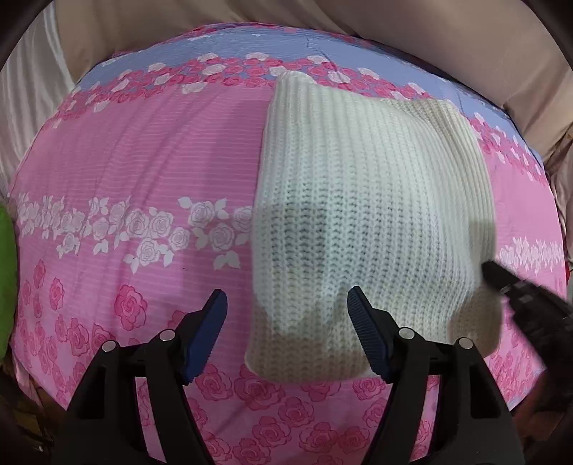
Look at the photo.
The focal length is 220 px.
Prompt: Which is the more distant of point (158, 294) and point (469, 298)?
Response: Point (158, 294)

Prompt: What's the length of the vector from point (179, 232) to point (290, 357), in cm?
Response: 13.4 centimeters

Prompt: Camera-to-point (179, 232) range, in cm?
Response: 17.6 centimeters

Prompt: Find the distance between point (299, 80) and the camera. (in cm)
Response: 17.0 centimeters

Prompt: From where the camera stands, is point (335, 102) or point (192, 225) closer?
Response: Point (335, 102)

